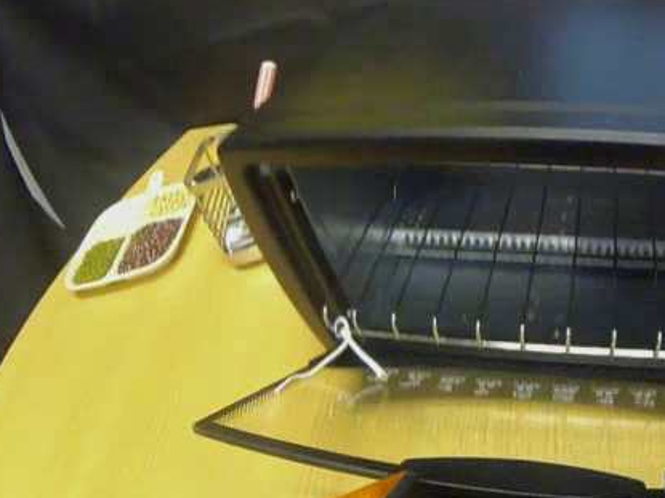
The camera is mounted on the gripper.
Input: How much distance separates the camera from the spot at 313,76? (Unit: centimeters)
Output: roughly 25.3 centimeters
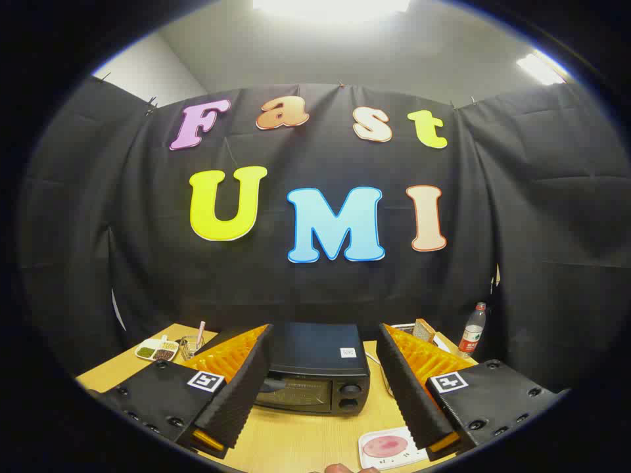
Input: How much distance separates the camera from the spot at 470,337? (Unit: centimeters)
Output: roughly 47.2 centimeters
